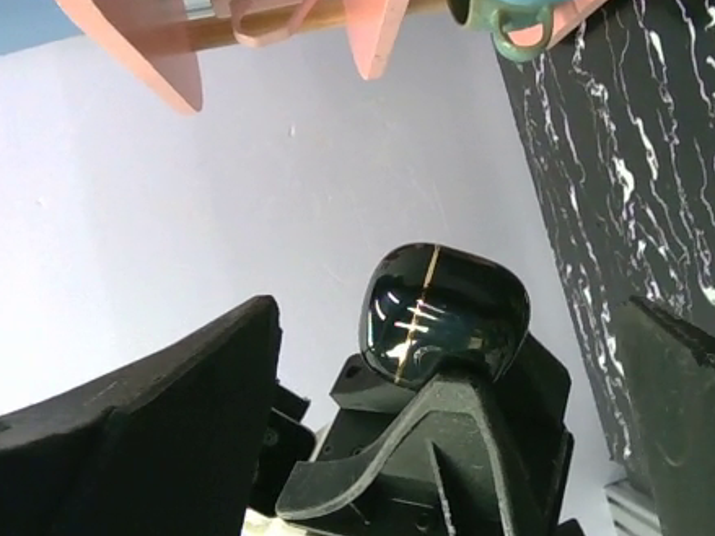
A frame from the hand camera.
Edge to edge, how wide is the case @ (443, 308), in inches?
1.7

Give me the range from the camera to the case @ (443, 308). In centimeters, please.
16.2

